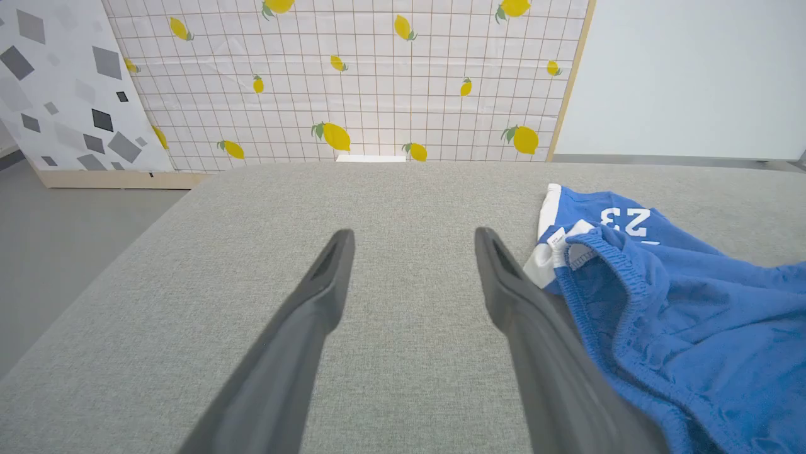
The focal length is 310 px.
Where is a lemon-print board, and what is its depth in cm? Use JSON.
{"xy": [303, 79], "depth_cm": 84.2}
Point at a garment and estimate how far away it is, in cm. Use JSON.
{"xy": [689, 317], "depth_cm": 21.3}
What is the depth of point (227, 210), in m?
0.36
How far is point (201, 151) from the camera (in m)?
0.97
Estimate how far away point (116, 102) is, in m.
0.88
